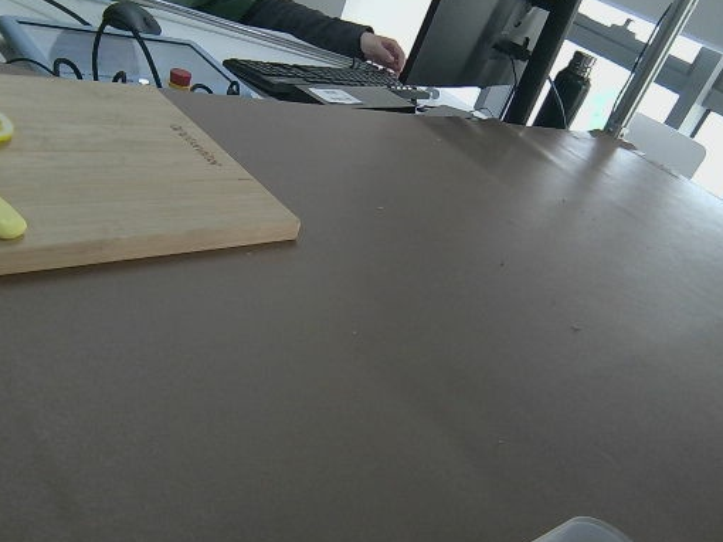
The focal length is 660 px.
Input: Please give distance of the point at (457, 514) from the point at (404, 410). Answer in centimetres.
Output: 7.0
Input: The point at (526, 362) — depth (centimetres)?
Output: 46.4
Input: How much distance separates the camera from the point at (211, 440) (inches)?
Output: 12.2
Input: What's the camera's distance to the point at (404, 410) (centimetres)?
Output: 37.5
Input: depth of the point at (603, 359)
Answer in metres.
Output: 0.506
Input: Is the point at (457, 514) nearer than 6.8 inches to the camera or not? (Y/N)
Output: N
